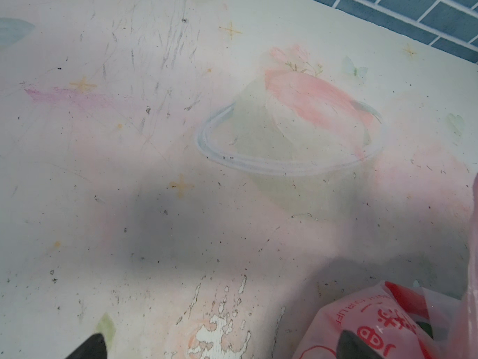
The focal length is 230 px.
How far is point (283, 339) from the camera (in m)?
0.22
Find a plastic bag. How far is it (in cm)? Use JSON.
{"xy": [388, 311], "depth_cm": 18.3}
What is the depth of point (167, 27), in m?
0.29
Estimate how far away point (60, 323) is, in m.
0.18
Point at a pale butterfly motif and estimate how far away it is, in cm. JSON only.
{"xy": [348, 68], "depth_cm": 35.8}
